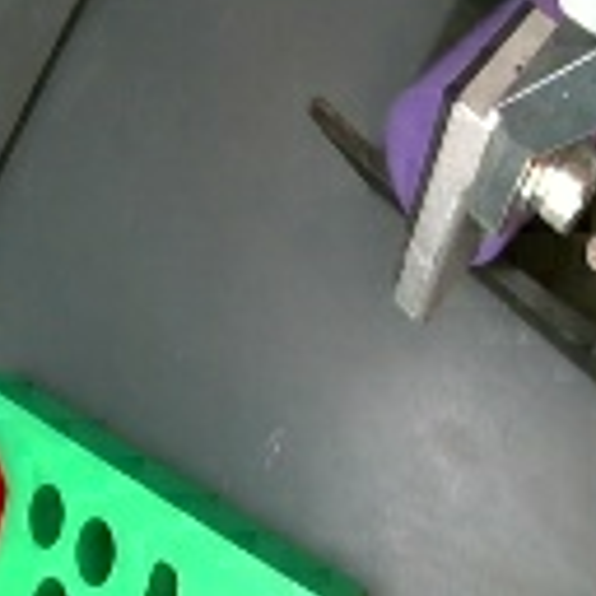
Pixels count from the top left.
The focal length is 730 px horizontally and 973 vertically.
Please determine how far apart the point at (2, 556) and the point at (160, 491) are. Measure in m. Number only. 0.088
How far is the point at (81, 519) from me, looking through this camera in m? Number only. 0.327
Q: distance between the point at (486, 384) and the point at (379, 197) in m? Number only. 0.079
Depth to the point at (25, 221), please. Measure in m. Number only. 0.433
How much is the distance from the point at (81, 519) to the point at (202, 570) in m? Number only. 0.065
